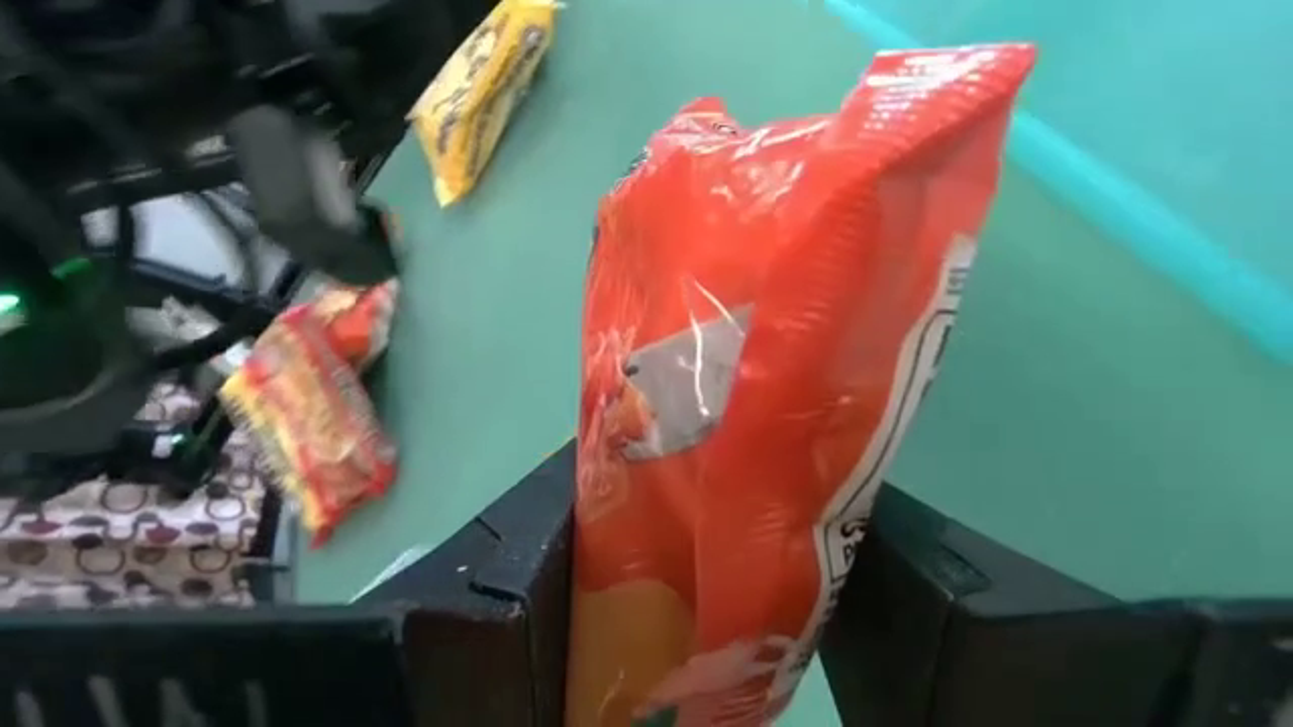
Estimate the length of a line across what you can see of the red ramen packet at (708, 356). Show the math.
Real size ≈ 3.9 cm
Endpoints: (585, 317), (908, 421)
Size in the image = √((908 − 585)² + (421 − 317)²) = 339 px
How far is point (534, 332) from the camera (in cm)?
36.3
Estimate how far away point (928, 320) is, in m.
0.06
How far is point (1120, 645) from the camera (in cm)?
4.3
